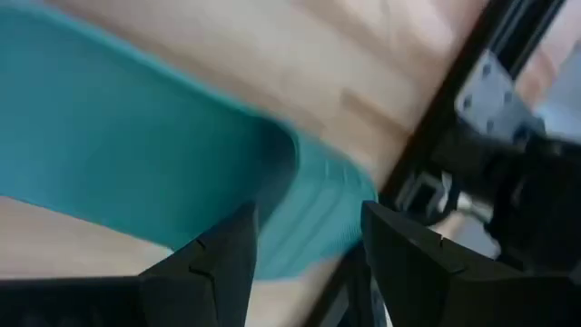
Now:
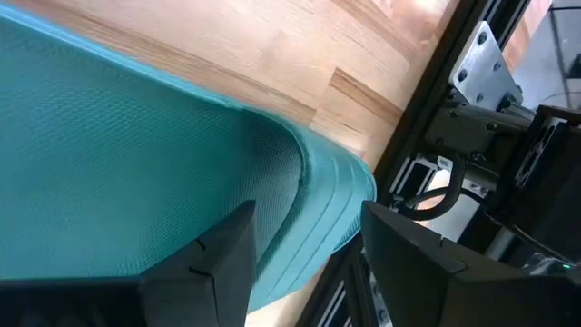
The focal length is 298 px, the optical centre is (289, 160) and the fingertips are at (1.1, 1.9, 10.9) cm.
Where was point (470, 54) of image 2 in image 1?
[474, 83]
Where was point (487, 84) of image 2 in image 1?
[497, 112]
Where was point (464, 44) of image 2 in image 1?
[467, 75]
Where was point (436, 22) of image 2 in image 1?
[442, 53]
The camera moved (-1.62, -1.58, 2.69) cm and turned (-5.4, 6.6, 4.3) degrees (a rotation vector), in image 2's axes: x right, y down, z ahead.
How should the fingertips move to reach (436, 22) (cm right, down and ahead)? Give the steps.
Match in image 1: (442, 53)
Lens distortion: small
With the camera's turn undone = (442, 53) rotated by (5.4, -6.6, -4.3) degrees = (397, 16)
Parallax in x = 397 − 436 = -39 px
Pixels from centre = 397 − 289 = 108 px
Depth = (focal length × move right − pixels from centre × move ahead) ÷ parallax = (298 × (-1.62) − 108 × 2.69) ÷ (-39) = (-482.76 − 290.52) ÷ (-39) = -773.28 ÷ (-39) = 19.8 cm
Right of the camera ≈ 9.9 cm
Down from the camera ≈ -9.3 cm
Offset = (right, down, depth) − fingertips = (9.9, -9.3, 19.8) − (1.1, 1.9, 10.9) = (8.8, -11.2, 8.9) cm
Would the fingertips close on that exact spot? no
